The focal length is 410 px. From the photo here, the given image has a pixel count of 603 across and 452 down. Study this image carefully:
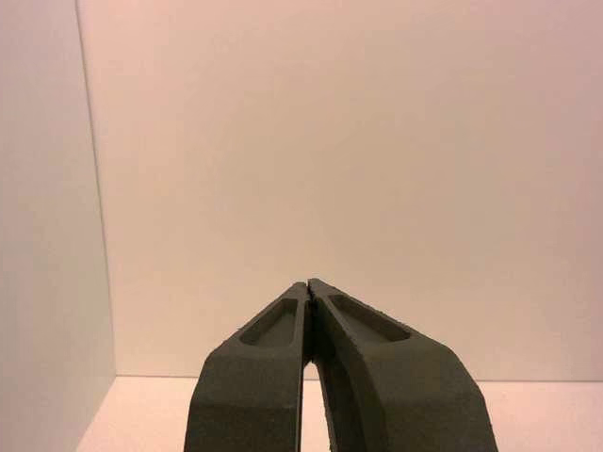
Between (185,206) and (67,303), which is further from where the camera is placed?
(185,206)

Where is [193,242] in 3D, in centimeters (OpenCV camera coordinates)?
(-16.2, 2.5, 60.4)

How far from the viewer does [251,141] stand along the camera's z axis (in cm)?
56.1

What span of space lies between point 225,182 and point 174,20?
22.1cm

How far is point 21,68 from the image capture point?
415mm

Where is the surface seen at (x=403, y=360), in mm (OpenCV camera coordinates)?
(20, 26, 80)

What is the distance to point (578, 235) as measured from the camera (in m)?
0.618

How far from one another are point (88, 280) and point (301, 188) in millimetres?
330

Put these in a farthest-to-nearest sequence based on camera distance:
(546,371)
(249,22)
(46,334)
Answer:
(546,371)
(249,22)
(46,334)

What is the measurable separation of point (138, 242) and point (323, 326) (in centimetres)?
55.0

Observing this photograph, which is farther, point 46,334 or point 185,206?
point 185,206

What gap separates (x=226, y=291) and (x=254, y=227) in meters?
0.115

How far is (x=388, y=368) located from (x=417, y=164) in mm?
528

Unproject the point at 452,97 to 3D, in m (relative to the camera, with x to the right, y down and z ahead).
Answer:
(0.198, -0.170, 0.547)

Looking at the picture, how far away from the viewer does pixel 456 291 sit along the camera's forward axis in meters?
0.638

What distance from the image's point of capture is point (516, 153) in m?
0.574

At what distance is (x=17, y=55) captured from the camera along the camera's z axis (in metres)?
0.409

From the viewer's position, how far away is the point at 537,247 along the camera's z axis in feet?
2.037

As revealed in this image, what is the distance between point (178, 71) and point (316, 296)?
501 millimetres

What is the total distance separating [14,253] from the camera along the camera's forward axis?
413 mm

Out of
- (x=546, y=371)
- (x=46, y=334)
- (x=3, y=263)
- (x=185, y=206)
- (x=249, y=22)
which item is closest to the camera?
(x=3, y=263)

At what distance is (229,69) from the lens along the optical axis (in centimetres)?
53.4

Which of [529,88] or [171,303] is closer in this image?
[529,88]
